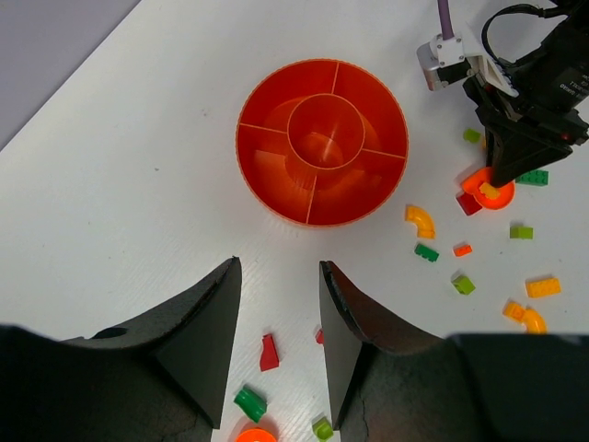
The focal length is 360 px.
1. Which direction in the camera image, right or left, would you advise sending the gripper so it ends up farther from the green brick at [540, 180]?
Left.
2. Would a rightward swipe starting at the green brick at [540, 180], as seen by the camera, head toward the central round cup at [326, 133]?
No.
